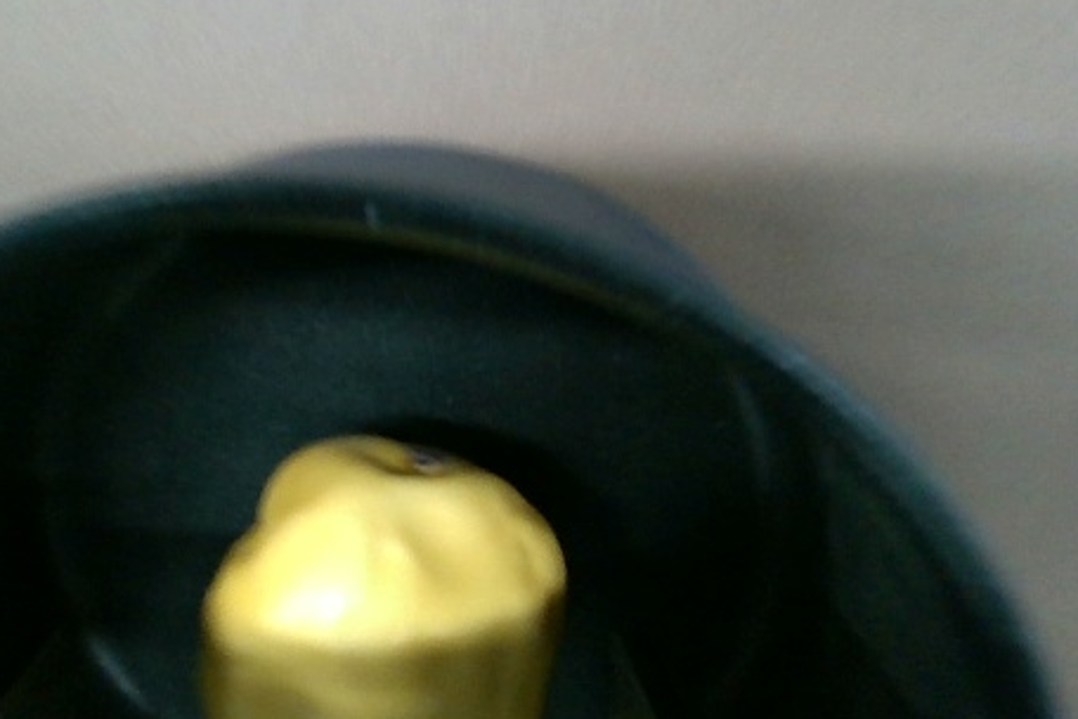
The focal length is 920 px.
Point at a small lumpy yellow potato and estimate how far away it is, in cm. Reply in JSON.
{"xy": [379, 677], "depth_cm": 13.7}
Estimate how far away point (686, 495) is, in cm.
18.1
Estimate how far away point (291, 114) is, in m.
0.176
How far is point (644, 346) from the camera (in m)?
0.174
